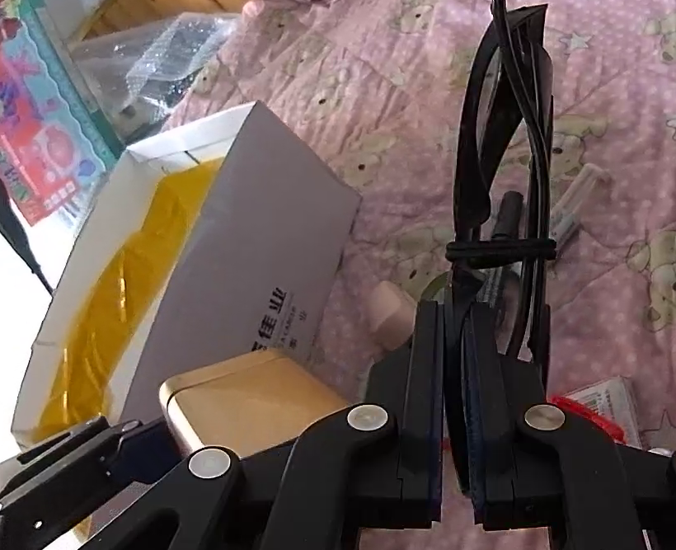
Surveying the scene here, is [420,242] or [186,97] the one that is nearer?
[420,242]

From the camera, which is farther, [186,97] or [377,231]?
[186,97]

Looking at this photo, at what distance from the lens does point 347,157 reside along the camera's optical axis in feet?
1.445

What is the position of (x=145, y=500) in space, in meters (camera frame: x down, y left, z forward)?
(0.035, 0.031, 0.070)

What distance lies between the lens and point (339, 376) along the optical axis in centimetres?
33.2

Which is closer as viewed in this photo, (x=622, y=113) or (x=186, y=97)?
(x=622, y=113)

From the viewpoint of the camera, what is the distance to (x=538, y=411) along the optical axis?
0.081 meters

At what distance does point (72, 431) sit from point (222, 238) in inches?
6.35

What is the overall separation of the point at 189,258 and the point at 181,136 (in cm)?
15.8

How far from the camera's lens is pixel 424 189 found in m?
0.361

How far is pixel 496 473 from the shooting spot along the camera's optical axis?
72 mm

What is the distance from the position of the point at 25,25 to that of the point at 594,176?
1030 millimetres

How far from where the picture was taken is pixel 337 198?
38.3 cm

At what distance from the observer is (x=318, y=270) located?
36.9 centimetres

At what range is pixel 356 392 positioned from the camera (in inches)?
12.42

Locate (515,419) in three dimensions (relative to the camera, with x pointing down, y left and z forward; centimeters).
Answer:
(2.6, -2.9, 8.2)

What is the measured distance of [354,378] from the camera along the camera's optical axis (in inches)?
12.68

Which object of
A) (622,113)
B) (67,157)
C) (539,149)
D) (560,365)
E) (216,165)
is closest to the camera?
(539,149)

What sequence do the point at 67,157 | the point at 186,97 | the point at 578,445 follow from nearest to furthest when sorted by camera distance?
the point at 578,445 → the point at 186,97 → the point at 67,157

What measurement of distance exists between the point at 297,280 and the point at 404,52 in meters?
0.264

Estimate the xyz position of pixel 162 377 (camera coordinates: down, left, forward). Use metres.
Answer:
(0.060, 0.101, 0.277)

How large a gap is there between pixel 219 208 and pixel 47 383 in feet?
0.906

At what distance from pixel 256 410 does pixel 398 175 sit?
10.92 inches
